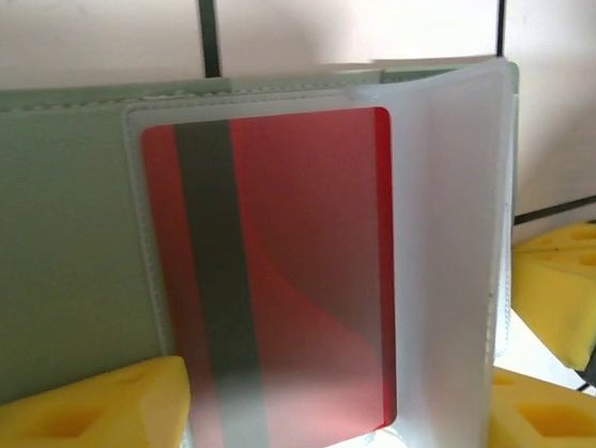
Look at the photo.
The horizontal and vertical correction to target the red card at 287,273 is 0.6 cm to the left and 2.0 cm up.
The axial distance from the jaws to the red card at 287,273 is 1.1 cm.
